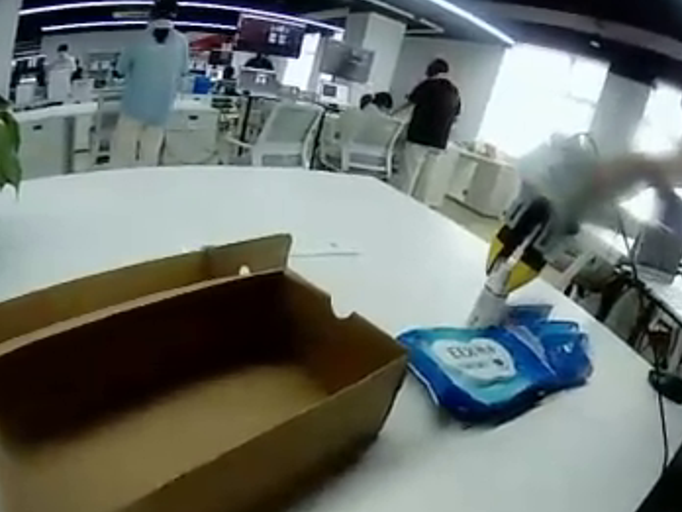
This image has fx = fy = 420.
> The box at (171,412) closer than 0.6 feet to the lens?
No.
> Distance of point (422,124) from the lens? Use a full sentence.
The distance from the camera to point (422,124) is 11.0 feet.
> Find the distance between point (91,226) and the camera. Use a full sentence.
From the viewpoint of this photo, point (91,226) is 2.0 feet away.
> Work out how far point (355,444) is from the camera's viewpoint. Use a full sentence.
In camera coordinates, point (355,444) has a depth of 1.0 feet.
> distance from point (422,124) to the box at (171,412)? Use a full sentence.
The actual distance between point (422,124) and the box at (171,412) is close to 11.2 feet.
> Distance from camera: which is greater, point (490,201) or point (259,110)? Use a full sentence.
Seen from the camera, of point (490,201) and point (259,110) the further one is point (490,201).
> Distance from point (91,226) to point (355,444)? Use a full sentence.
The actual distance between point (355,444) and point (91,226) is close to 1.9 feet.
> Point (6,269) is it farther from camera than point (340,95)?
No.
